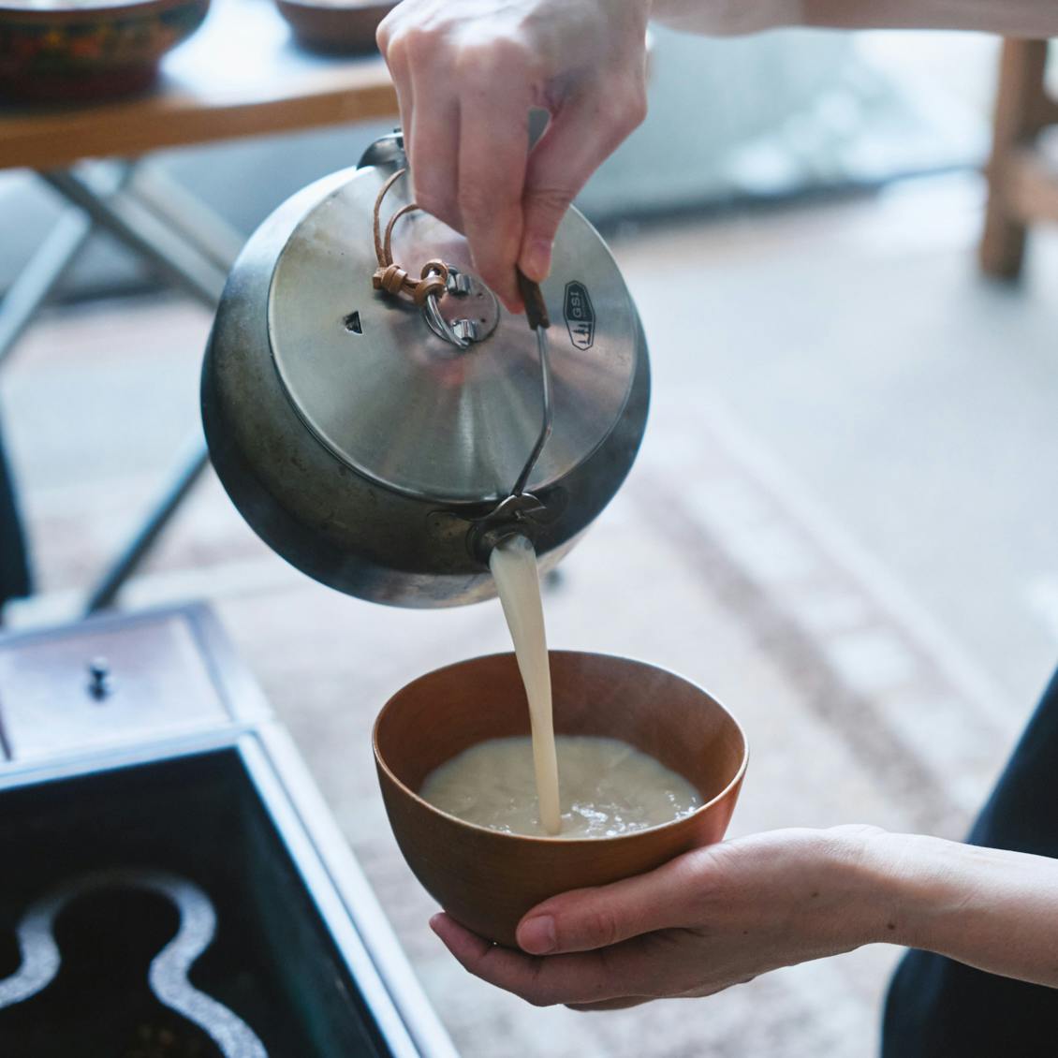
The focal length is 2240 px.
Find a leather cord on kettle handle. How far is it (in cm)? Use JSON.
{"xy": [388, 263], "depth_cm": 72.2}
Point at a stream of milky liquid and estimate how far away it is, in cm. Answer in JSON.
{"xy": [531, 664], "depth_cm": 75.8}
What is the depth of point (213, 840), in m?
0.89
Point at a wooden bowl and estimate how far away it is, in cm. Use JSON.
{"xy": [580, 708], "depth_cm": 80.1}
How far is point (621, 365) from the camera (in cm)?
75.7
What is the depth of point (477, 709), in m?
0.79
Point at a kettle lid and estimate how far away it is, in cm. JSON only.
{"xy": [433, 377], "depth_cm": 72.3}
